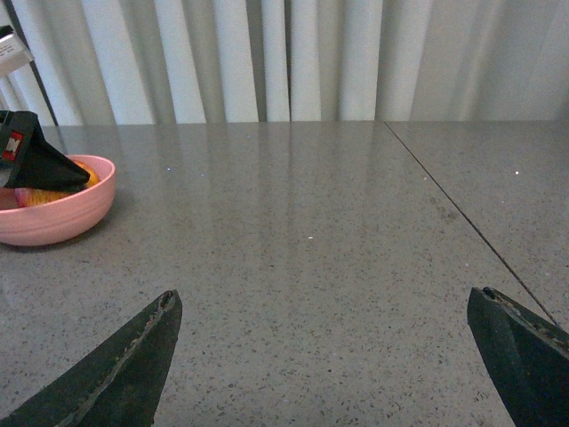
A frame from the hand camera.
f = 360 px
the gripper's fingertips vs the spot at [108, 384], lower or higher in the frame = higher
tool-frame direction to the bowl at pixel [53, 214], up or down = down
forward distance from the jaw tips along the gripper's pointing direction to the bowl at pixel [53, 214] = 18.3 cm
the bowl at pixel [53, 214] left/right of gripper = left
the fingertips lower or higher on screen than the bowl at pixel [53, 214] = lower
